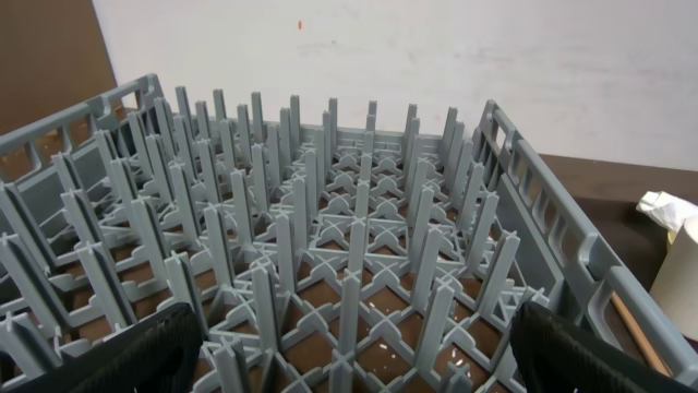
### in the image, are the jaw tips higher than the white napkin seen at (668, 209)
No

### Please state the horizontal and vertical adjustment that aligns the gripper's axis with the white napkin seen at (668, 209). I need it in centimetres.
Right 33.6 centimetres; down 10.3 centimetres

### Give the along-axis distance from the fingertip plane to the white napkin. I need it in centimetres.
25.9 centimetres

